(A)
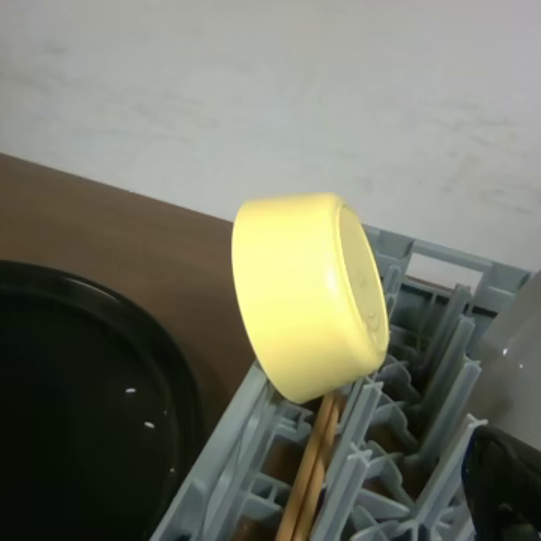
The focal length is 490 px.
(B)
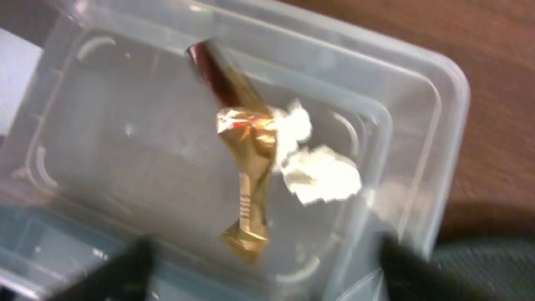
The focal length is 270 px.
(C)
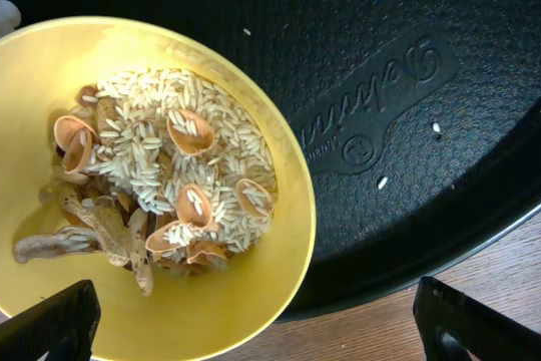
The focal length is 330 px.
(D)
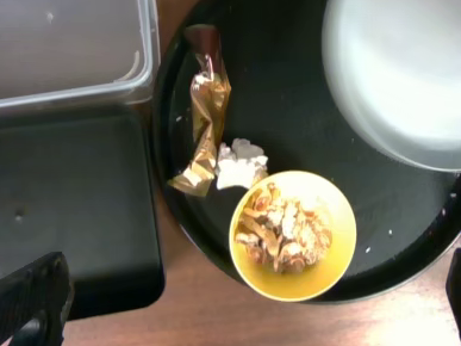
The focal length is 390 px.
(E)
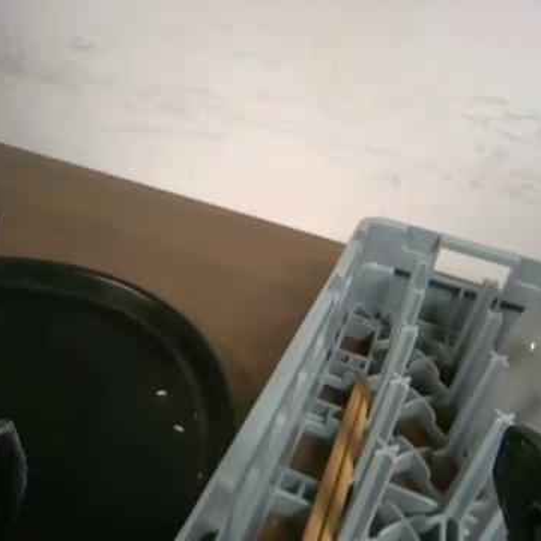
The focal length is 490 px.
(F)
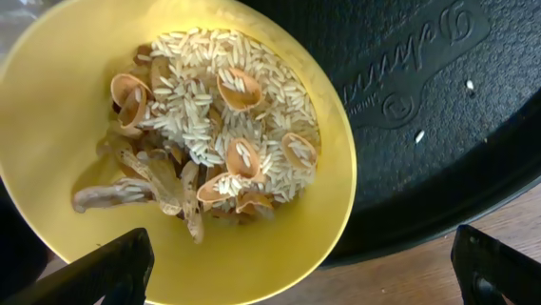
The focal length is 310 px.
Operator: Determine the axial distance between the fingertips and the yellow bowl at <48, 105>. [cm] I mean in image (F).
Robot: 3
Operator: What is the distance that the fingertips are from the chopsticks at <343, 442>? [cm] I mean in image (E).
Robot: 23
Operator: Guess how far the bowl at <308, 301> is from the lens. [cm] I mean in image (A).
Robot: 21
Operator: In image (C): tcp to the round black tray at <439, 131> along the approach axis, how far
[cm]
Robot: 6
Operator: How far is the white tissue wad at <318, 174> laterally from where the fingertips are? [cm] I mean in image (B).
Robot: 4 to the right
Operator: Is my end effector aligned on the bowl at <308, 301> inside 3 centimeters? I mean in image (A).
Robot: No.
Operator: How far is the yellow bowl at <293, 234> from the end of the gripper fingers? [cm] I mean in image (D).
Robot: 30
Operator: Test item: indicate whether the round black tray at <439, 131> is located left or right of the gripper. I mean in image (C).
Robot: right
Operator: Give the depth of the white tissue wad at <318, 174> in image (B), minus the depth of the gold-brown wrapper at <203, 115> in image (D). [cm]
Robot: -15
